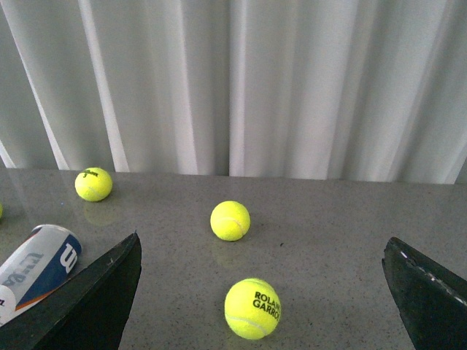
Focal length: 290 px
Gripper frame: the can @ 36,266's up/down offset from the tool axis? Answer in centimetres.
Estimate: 21 cm down.
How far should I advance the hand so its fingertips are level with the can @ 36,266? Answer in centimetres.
18 cm from the fingertips.
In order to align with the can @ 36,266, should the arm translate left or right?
I'm going with left.
